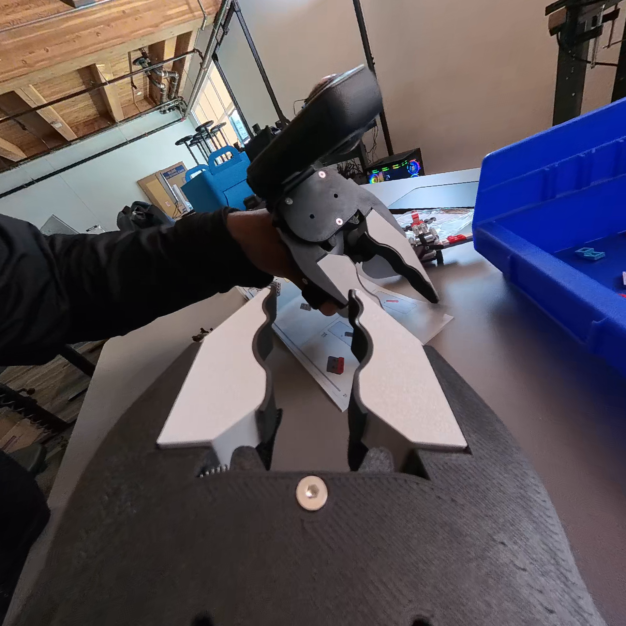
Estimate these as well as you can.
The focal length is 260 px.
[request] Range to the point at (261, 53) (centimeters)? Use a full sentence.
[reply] Relative to the camera, the point at (261, 53) sits at a depth of 340.1 cm.
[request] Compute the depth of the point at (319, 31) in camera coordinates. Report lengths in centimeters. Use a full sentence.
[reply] From where the picture was taken, the point at (319, 31) is about 269.2 cm away.
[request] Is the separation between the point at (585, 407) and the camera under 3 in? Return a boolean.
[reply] False
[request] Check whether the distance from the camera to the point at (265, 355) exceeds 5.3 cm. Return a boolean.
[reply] True
